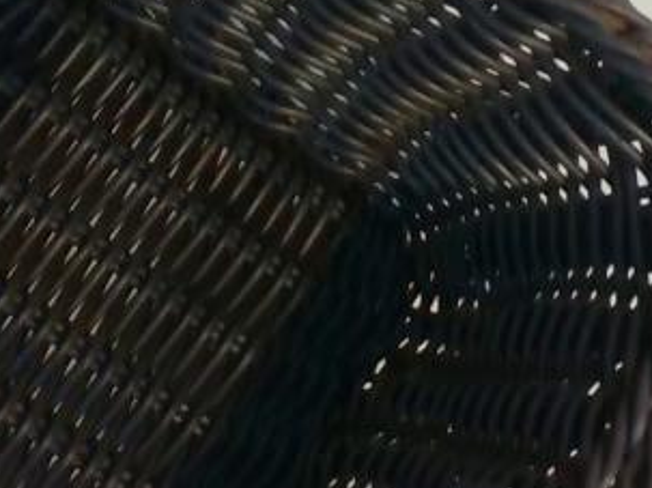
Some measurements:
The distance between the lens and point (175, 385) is 20.8 centimetres.
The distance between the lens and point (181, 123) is 20.5 centimetres.
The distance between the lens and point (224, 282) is 20.9 centimetres.
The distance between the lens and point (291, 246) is 21.1 centimetres.
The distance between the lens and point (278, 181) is 21.0 centimetres.
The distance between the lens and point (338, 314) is 21.3 centimetres.
